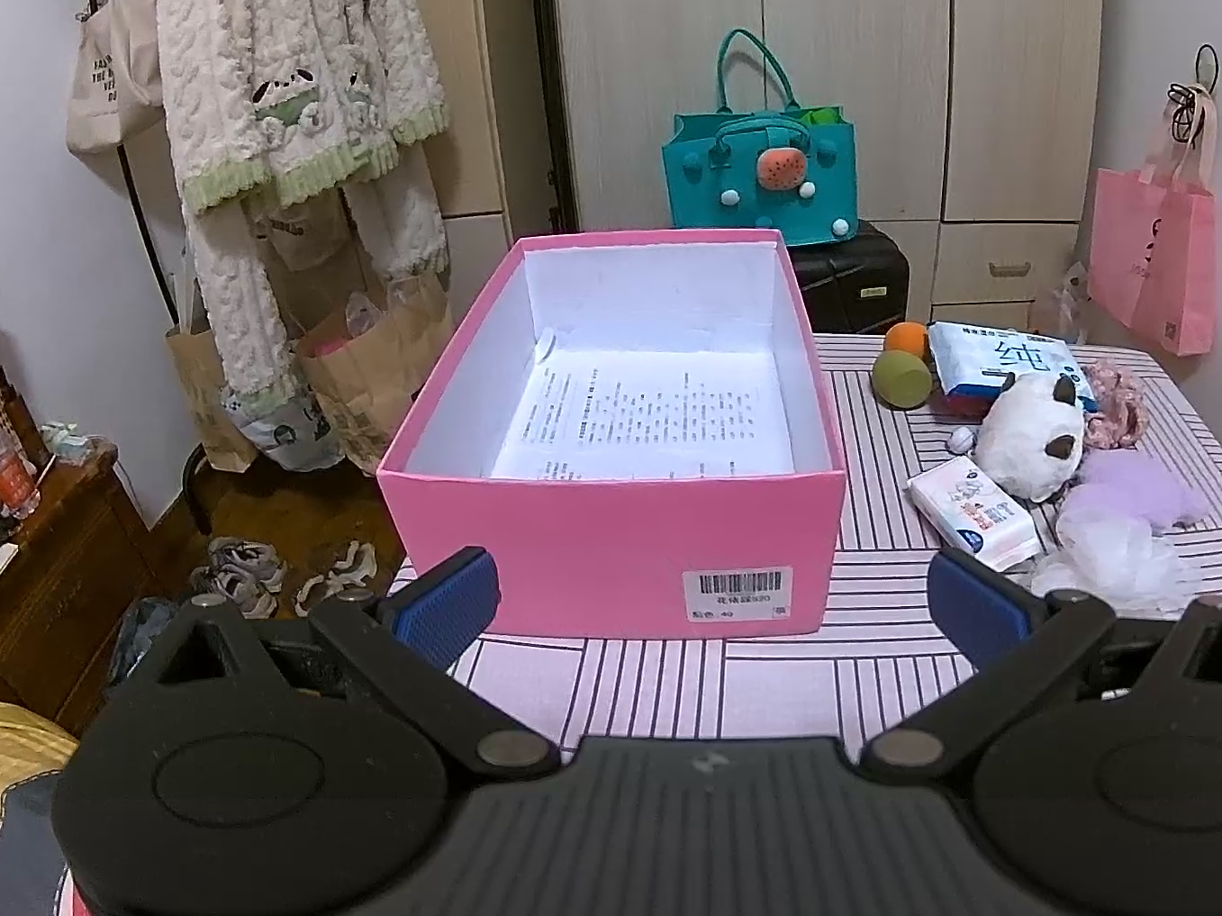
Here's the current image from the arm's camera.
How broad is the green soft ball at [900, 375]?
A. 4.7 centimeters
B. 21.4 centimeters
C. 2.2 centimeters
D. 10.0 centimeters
A. 4.7 centimeters
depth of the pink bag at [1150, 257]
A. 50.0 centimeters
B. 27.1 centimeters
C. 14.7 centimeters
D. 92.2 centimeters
D. 92.2 centimeters
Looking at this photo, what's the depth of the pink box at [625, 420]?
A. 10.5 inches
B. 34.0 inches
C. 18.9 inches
C. 18.9 inches
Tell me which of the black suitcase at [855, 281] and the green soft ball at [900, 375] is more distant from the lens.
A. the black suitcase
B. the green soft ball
A. the black suitcase
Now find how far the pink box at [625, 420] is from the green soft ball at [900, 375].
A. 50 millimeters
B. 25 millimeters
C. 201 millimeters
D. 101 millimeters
C. 201 millimeters
